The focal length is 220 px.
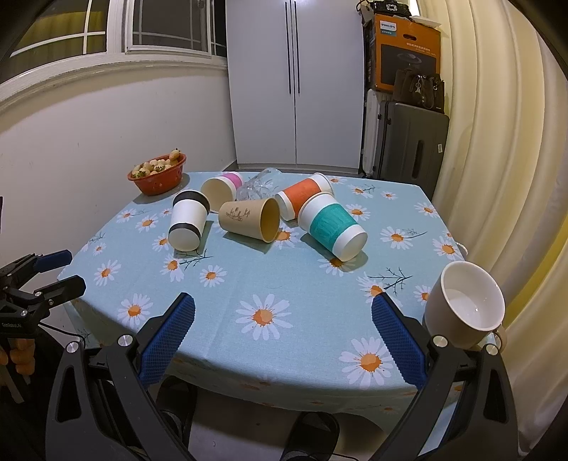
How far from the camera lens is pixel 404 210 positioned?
0.416 metres

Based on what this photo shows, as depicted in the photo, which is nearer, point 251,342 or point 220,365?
point 220,365

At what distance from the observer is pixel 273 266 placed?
0.310 meters

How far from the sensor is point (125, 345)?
59 mm

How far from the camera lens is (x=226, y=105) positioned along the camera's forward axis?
1.451 m

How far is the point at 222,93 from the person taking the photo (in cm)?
135.9

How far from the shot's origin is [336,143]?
1.511 metres

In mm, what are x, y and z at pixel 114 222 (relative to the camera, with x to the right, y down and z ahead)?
(-426, -34, 436)

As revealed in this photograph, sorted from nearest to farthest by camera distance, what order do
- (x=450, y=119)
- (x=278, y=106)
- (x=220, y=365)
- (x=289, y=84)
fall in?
(x=220, y=365) < (x=450, y=119) < (x=289, y=84) < (x=278, y=106)

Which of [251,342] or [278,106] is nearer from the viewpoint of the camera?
[251,342]

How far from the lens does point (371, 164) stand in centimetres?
137.7

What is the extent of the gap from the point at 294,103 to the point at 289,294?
1529 millimetres

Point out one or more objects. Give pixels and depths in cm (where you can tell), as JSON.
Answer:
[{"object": "table", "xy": [227, 358], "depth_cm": 20.1}, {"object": "clear glass", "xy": [257, 184]}, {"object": "beige mug", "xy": [465, 307]}]

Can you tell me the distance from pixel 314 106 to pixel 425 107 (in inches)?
31.66

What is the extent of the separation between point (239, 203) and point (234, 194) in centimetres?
7.7

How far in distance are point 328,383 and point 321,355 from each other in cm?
3.3

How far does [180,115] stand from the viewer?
99.5 centimetres

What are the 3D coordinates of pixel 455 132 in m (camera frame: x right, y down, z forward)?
(0.909, -0.538, 0.767)
